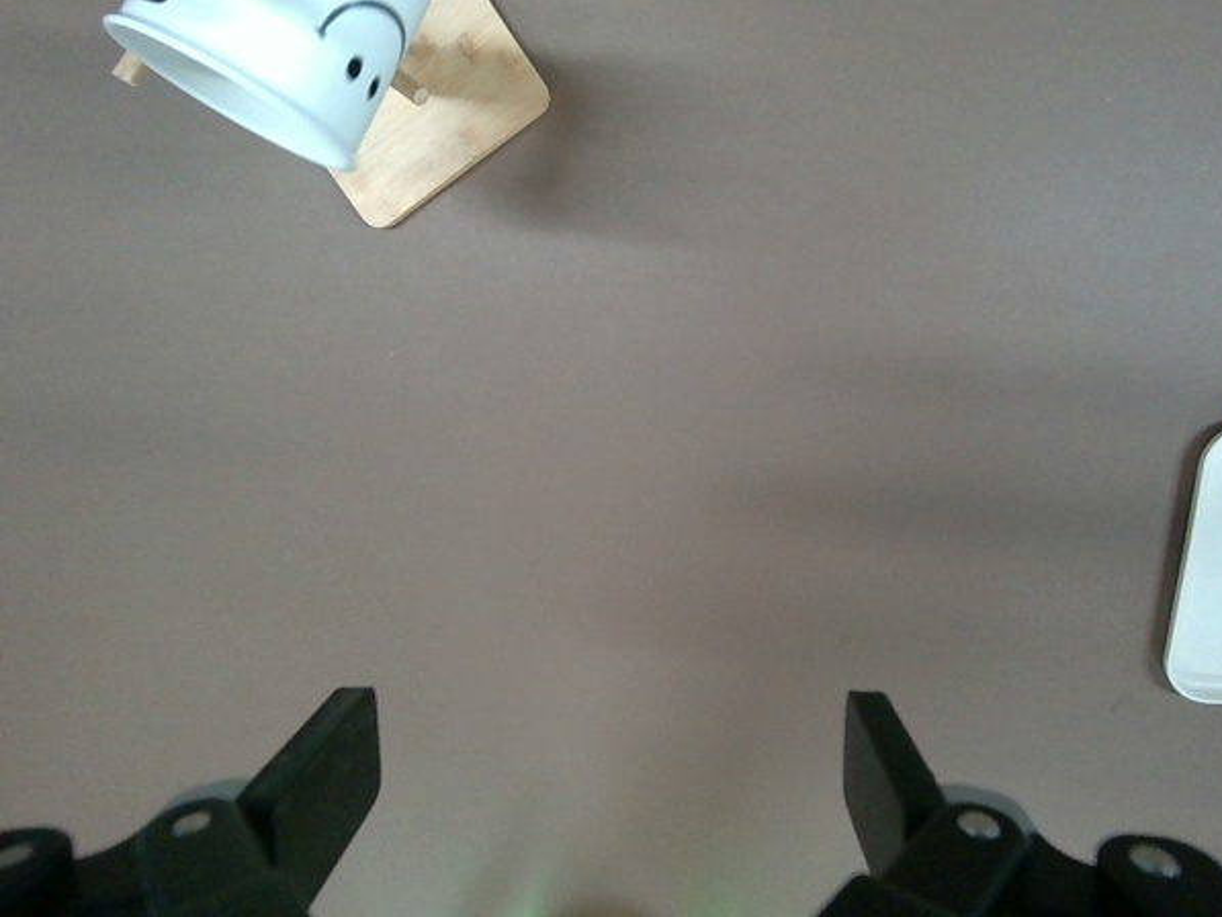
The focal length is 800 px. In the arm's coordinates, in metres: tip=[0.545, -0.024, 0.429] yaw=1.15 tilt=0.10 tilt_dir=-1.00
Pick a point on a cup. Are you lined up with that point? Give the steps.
Cup: pixel (277, 37)
Where the gripper would land: (681, 415)
Error right in the image ≈ -0.126 m
Error up in the image ≈ 0.179 m
Image right, in the arm's axes = (cos(yaw), sin(yaw)) = (cos(1.15), sin(1.15)) = (0.408, 0.913)
Image up, in the arm's axes = (-sin(yaw), cos(yaw)) = (-0.913, 0.408)
Move = error right × image right + error up × image up = -0.126 × (0.408, 0.913) + 0.179 × (-0.913, 0.408) = (-0.215, -0.042) m
Goal = tip + move = (0.545, -0.024) + (-0.215, -0.042) = (0.330, -0.066) m
Length of the move = √((-0.215)² + (-0.042)²) = 0.219 m
Lined up (within 0.02 m)? 0.219 ≥ 0.02, so no
